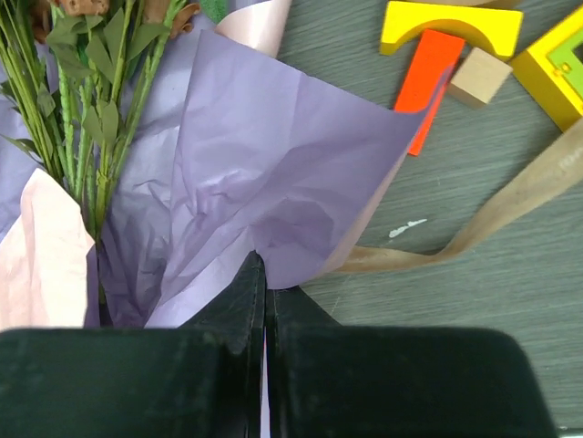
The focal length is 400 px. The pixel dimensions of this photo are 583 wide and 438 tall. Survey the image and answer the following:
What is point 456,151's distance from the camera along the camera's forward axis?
26.4 centimetres

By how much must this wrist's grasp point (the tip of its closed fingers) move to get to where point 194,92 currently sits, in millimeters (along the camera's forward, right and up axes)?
(67, -44, 87)

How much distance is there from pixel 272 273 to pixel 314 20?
21.5 centimetres

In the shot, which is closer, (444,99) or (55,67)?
(444,99)

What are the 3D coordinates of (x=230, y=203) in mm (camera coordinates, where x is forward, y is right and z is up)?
(213, -33, 8)

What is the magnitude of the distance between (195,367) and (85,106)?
27.8 centimetres

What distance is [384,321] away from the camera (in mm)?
284

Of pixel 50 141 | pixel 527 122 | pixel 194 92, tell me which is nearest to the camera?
pixel 194 92

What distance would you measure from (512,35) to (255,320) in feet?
0.77

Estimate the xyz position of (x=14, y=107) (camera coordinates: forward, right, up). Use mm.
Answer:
(285, -209, 84)

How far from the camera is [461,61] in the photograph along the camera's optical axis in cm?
25.2

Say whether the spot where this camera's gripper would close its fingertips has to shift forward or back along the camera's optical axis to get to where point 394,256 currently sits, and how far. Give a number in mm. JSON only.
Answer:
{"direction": "forward", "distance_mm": 129}

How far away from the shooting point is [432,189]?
27.0 cm

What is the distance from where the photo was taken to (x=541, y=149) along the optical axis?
0.26 metres

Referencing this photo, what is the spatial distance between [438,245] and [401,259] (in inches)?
1.05

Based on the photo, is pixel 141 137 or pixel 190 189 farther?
pixel 141 137

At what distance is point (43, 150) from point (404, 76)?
261 mm

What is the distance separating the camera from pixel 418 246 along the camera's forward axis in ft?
0.90

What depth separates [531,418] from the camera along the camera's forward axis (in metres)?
0.03

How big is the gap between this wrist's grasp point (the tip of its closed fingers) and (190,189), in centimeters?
9.7

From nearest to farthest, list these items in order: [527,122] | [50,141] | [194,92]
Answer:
[194,92] → [527,122] → [50,141]

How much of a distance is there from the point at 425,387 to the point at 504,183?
0.876ft

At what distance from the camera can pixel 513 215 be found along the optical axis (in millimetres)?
243

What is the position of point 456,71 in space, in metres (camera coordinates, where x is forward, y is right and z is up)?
(0.250, 0.103, 0.092)

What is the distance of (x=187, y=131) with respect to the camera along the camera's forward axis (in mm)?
218

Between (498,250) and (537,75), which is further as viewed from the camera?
(498,250)

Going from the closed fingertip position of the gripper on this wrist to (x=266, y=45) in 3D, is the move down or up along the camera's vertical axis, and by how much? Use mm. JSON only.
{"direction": "up", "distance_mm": 122}
